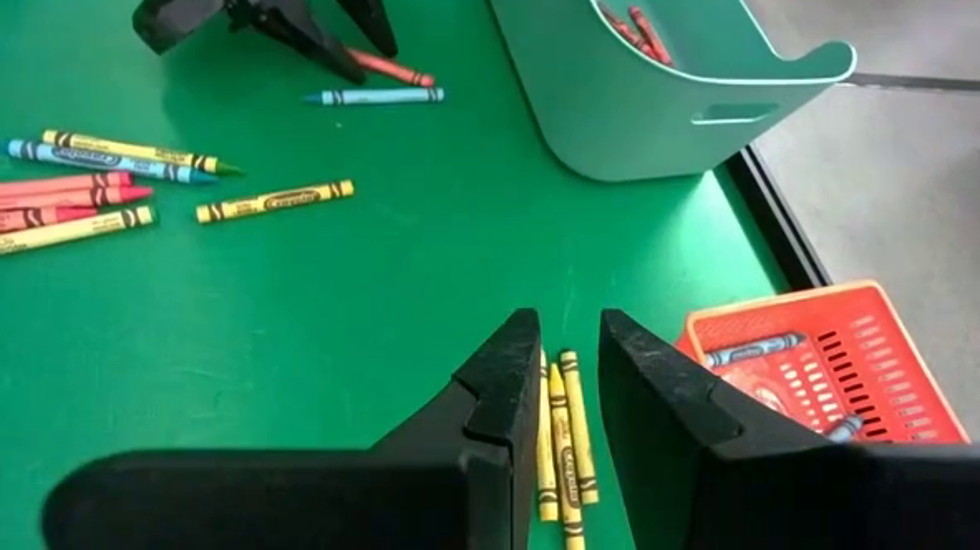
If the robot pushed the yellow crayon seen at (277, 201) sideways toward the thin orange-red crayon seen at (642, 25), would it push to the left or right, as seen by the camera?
right
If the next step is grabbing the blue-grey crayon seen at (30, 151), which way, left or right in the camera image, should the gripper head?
left
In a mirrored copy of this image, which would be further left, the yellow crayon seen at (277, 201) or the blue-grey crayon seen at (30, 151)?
the yellow crayon
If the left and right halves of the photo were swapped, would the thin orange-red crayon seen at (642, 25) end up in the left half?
yes
